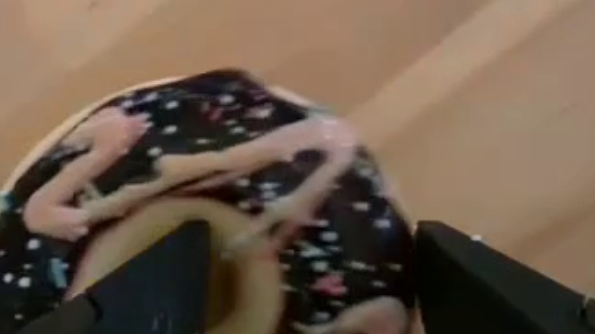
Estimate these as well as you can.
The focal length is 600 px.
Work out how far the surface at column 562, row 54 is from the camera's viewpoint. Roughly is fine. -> ~14 cm
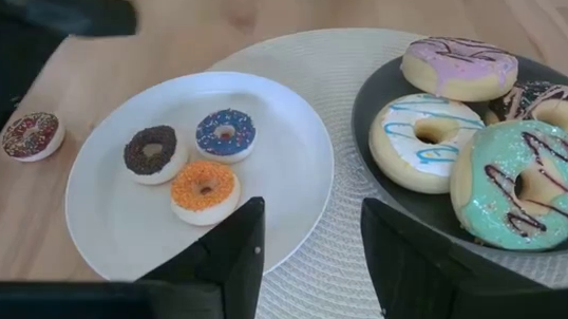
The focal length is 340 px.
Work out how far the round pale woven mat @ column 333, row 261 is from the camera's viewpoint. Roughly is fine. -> ~22 cm
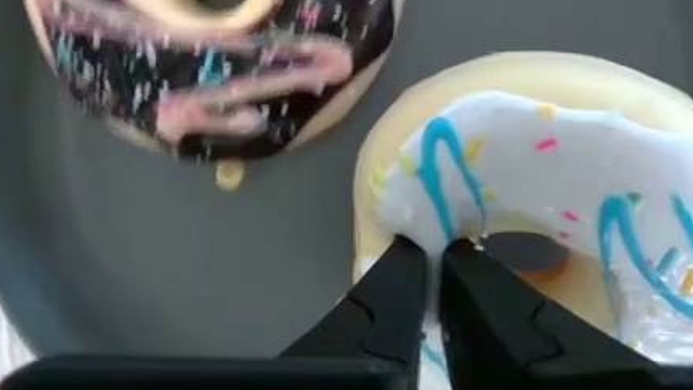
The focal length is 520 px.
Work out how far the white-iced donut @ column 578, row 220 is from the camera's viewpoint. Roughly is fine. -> ~10 cm
